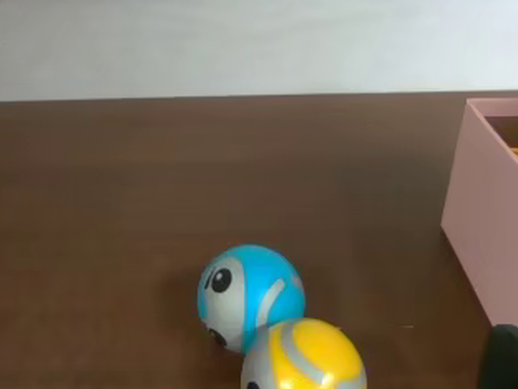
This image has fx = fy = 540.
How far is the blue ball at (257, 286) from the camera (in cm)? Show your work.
Real size ≈ 5.6 cm
Endpoints: (202, 322), (291, 266)
Apparent size = √((291 - 202)² + (322 - 266)²) = 105 px
Distance from the camera = focal length × real size / apparent size = 540 × 5.6 / 105 = 28.8 cm
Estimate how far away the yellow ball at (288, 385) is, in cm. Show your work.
Real size ≈ 5.5 cm
Endpoints: (241, 385), (366, 385)
Apparent size = 366 - 241 = 125 px
Distance from the camera = focal length × real size / apparent size = 540 × 5.5 / 125 = 23.8 cm
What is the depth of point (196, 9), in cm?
58.1
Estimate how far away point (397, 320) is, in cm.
32.5
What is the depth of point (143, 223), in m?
0.419
